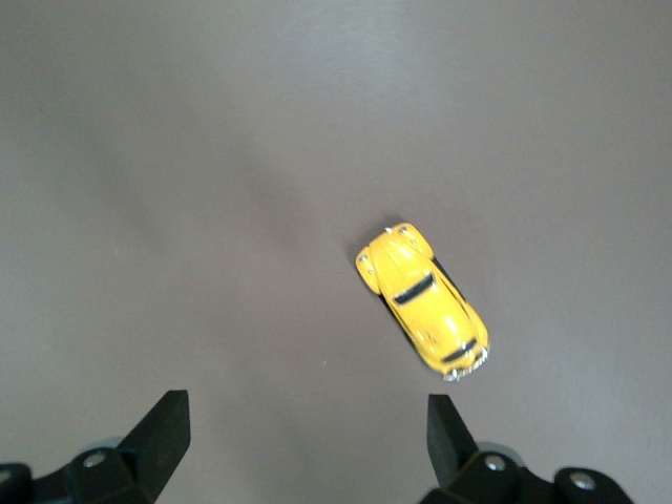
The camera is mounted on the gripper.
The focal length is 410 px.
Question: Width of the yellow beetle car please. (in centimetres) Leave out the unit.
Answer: 4.0

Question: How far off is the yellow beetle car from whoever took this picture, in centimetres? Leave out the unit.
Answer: 24.8

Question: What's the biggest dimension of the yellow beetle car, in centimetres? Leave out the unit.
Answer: 10.6

